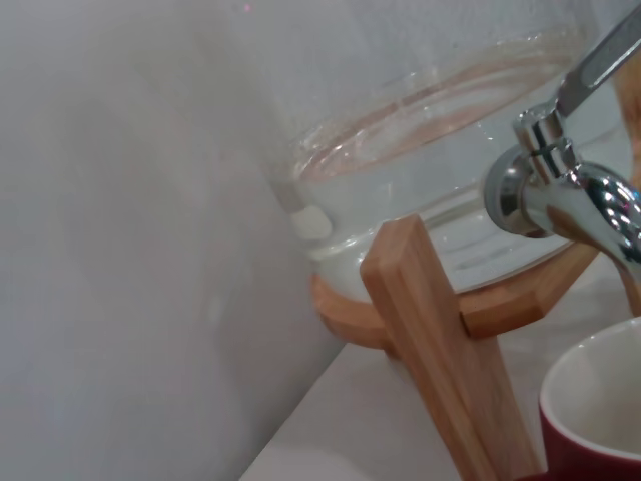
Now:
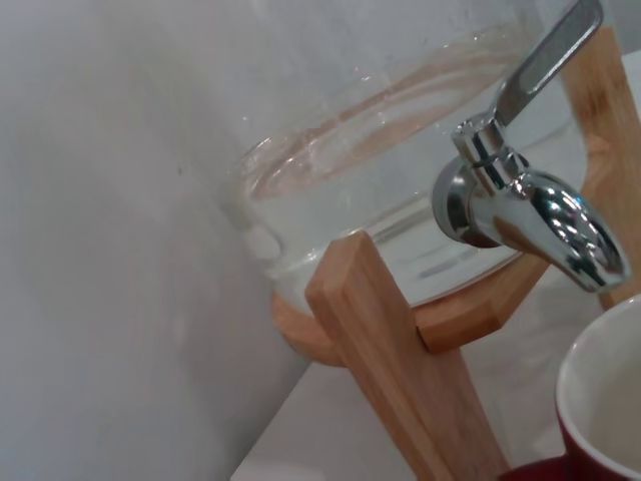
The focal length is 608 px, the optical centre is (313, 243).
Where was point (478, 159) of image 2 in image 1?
[537, 148]
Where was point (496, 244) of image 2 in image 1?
[545, 234]
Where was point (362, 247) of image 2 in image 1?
[415, 229]
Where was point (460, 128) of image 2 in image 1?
[521, 117]
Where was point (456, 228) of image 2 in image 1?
[506, 218]
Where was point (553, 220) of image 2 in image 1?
[607, 210]
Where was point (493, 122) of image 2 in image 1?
[554, 113]
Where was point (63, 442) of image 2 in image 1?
[100, 410]
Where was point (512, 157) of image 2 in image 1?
[570, 148]
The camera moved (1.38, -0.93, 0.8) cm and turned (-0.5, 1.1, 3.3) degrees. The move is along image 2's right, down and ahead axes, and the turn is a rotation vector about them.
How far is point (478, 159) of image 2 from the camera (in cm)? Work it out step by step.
Same point in image 1: (537, 148)
Lens distortion: small
Corrected for the turn = (537, 148) rotated by (0.5, -1.1, -3.3) degrees = (518, 131)
Disparity in x = 518 − 478 = 40 px
Pixels from centre = 518 − 313 = 205 px
Depth = (focal length × move right − pixels from centre × move ahead) / disparity = (608 × 1.38 − 205 × 0.8) / 40 = (839.04 − 164) / 40 = 675.04 / 40 = 16.9 cm
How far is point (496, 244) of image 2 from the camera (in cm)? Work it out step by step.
Same point in image 1: (545, 234)
Lens distortion: small
Corrected for the turn = (545, 234) rotated by (0.5, -1.1, -3.3) degrees = (531, 216)
Disparity in x = 531 − 496 = 35 px
Pixels from centre = 531 − 313 = 218 px
Depth = (focal length × move right − pixels from centre × move ahead) / disparity = (608 × 1.38 − 218 × 0.8) / 35 = (839.04 − 174.4) / 35 = 664.64 / 35 = 19.0 cm
